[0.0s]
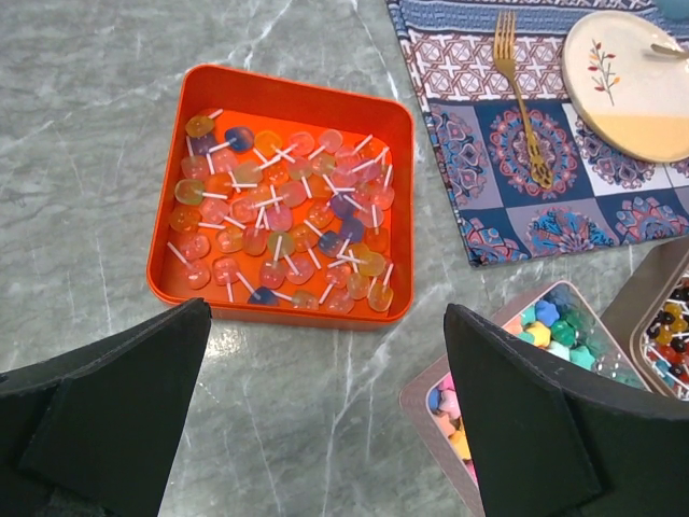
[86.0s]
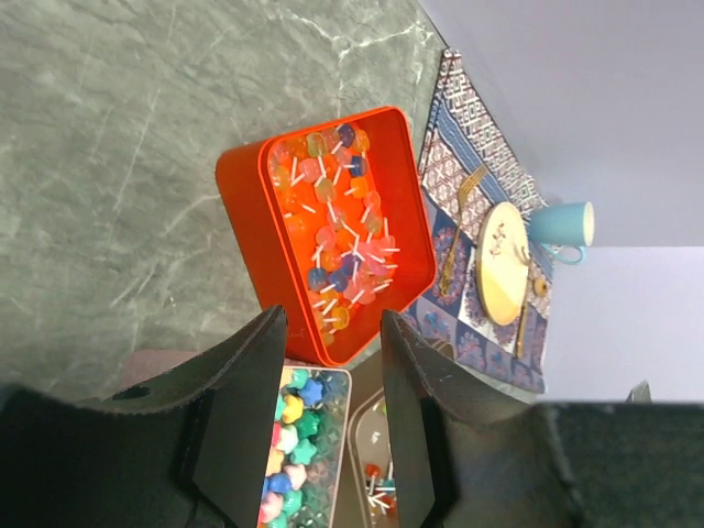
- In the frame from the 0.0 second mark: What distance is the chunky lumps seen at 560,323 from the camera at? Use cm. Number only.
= 37.5
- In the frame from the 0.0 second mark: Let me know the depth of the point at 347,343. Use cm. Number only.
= 34.4
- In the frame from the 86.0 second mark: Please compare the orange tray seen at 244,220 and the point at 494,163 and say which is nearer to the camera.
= orange tray seen at 244,220
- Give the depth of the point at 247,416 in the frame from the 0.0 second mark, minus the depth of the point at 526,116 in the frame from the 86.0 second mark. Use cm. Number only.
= -39.1
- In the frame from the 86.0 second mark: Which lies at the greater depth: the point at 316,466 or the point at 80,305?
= point at 316,466
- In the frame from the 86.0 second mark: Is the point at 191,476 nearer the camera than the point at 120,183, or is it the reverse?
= point at 191,476
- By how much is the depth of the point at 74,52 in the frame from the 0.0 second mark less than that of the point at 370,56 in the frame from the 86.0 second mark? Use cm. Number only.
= 10.3
